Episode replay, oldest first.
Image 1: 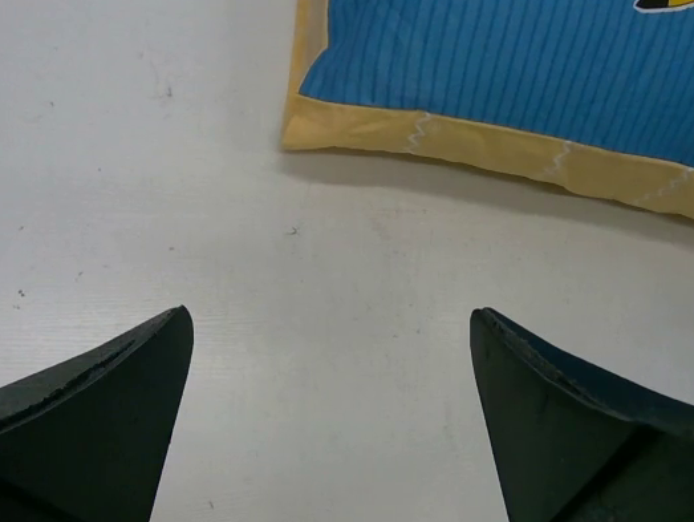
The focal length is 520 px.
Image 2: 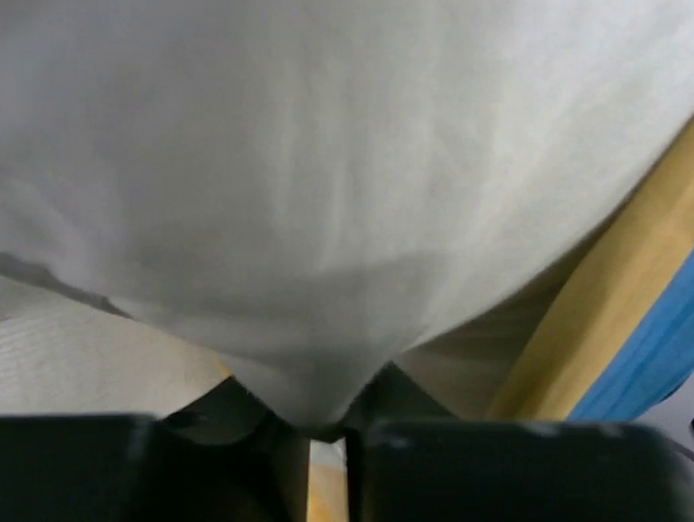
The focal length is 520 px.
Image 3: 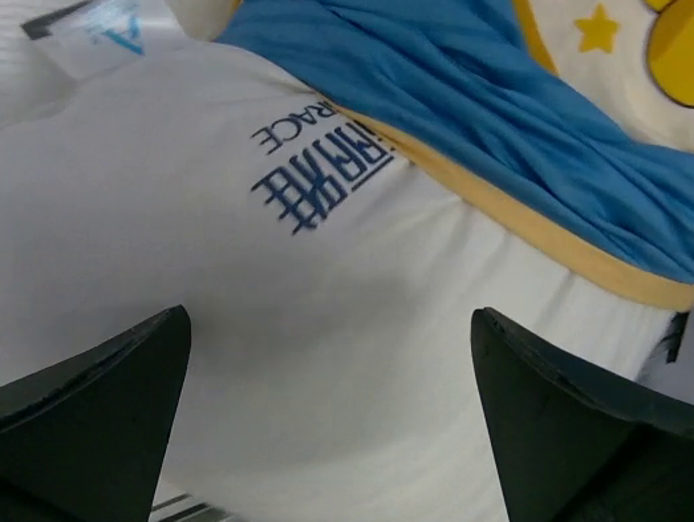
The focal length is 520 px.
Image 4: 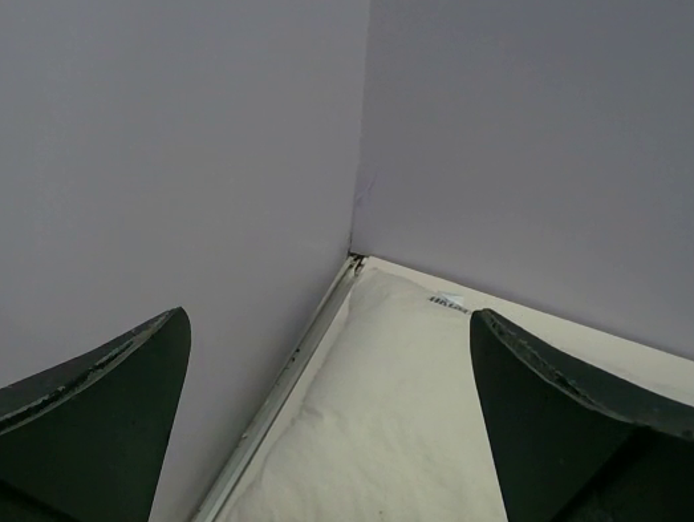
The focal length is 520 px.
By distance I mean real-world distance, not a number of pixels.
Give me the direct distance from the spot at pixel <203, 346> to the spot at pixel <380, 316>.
approx. 207 mm
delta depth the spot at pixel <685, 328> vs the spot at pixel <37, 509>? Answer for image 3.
approx. 690 mm
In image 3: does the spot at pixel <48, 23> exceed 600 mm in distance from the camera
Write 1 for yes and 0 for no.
0
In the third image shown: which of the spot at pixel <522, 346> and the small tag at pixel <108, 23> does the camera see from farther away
the small tag at pixel <108, 23>
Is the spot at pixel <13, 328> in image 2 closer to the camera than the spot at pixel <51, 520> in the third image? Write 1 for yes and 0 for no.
0
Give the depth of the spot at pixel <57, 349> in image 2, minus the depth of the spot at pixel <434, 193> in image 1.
-326 mm
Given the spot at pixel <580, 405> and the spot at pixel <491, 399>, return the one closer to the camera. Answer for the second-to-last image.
the spot at pixel <580, 405>
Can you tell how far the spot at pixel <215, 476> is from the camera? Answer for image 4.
approx. 688 mm
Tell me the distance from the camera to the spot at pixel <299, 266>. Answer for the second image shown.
approx. 94 mm
